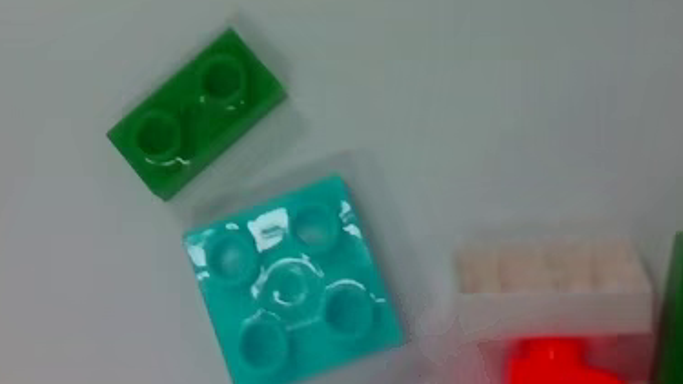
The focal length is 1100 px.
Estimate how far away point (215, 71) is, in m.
0.207
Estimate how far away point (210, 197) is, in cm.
21.0
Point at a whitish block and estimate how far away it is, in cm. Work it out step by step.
Pixel: (561, 286)
Endpoints: (460, 293), (651, 287)
Span in pixels = sqrt((651 - 460)**2 + (293 - 287)**2) = 191 px
Physical span ~ 3.2 cm
Depth = focal length * physical span / span in pixels = 1100 * 3.2 / 191 = 18.4 cm
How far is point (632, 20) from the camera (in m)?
0.209
